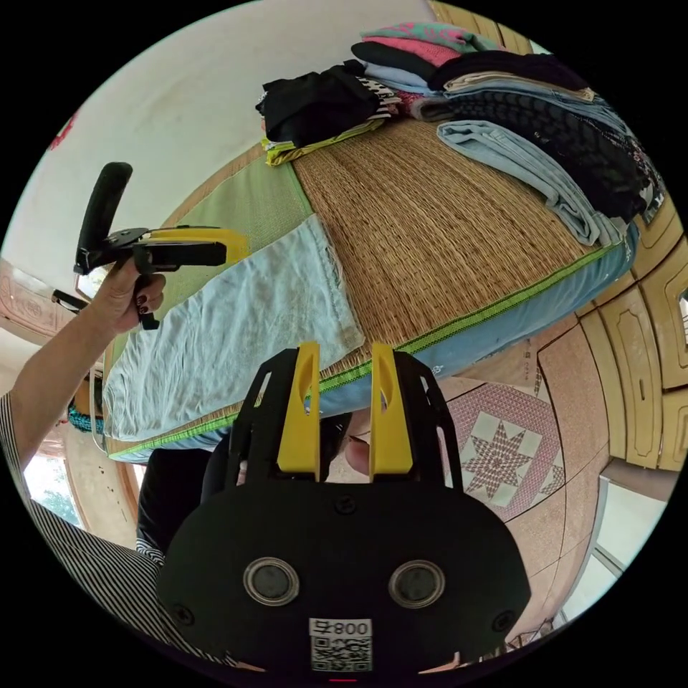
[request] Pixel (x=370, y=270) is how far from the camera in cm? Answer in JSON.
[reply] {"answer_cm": 23.7}
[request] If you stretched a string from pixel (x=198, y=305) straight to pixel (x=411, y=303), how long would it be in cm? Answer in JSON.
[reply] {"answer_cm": 37.7}
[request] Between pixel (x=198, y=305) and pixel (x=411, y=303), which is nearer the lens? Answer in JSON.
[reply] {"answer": "pixel (x=411, y=303)"}
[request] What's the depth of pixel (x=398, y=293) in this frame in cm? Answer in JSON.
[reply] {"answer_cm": 21.8}
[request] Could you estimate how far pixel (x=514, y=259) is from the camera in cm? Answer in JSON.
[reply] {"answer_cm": 18.5}
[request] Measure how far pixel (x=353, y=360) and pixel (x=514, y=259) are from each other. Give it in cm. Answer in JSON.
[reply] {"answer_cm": 24.4}
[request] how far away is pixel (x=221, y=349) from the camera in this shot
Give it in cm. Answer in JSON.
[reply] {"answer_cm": 28.1}
